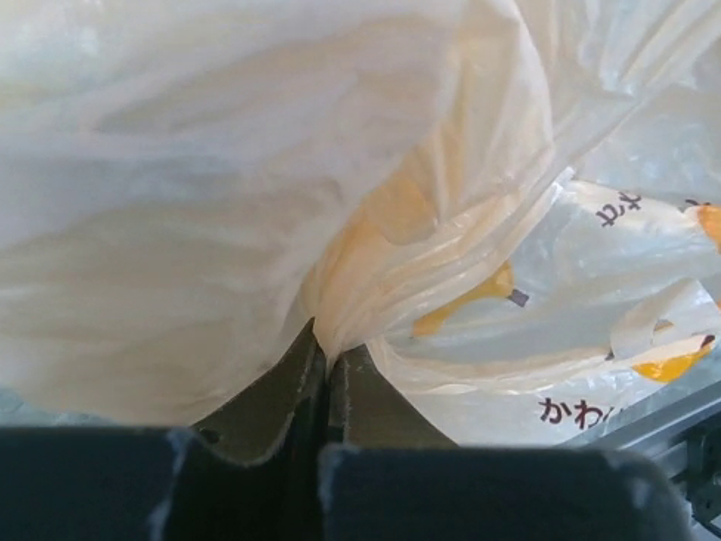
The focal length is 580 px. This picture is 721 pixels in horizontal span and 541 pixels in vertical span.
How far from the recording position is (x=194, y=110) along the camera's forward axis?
170mm

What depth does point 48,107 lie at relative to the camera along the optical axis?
0.16 metres

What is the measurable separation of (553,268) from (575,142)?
51mm

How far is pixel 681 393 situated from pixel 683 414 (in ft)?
0.05

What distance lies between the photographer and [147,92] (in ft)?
0.54

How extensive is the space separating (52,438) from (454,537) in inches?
0.94

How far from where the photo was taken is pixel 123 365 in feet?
0.62

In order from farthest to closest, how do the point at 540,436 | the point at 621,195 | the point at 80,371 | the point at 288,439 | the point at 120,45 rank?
the point at 621,195, the point at 540,436, the point at 80,371, the point at 120,45, the point at 288,439

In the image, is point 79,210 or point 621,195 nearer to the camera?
point 79,210

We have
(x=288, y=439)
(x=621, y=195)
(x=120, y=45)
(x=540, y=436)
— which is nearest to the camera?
(x=288, y=439)

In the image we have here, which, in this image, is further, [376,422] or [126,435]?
[376,422]

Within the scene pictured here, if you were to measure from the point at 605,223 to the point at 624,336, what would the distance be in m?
0.04

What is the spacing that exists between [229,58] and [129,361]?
0.332 feet

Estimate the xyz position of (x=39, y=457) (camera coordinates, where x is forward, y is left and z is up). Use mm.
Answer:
(33, 19, -11)

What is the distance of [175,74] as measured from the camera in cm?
16.4

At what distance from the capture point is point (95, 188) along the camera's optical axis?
0.17 metres

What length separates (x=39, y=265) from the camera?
17.1 cm

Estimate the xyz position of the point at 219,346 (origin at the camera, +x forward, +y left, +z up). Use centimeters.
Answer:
(19.7, 4.8, -2.6)

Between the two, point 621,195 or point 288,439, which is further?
point 621,195

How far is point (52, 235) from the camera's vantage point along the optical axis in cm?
17.0

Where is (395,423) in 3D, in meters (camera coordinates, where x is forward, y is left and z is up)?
(0.083, -0.005, -0.022)

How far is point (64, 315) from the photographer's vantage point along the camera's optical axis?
177 mm

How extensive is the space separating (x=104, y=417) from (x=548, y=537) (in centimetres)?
18.9
